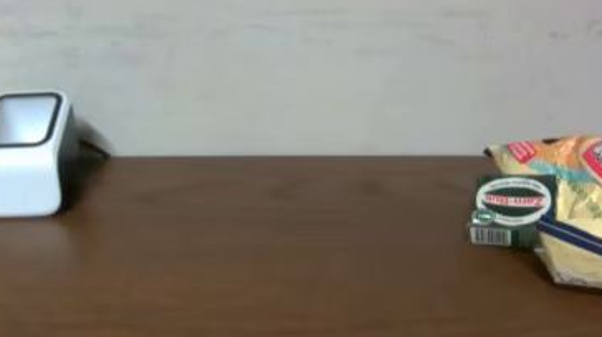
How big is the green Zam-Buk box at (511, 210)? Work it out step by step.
True size ≈ 6.0 cm
Edge pixels: (511, 175), (511, 245)
Size in the image = 245 - 175 = 70 px
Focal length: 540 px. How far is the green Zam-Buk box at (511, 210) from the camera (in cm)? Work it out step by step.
Distance from the camera = focal length × true size / size in the image = 540 × 6.0 / 70 = 46.3 cm
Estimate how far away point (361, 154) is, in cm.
60.7
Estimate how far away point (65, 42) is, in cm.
56.3
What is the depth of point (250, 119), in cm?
59.3
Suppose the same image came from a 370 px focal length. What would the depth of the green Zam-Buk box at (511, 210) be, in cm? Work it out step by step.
Distance from the camera = focal length × true size / size in the image = 370 × 6.0 / 70 = 31.7 cm
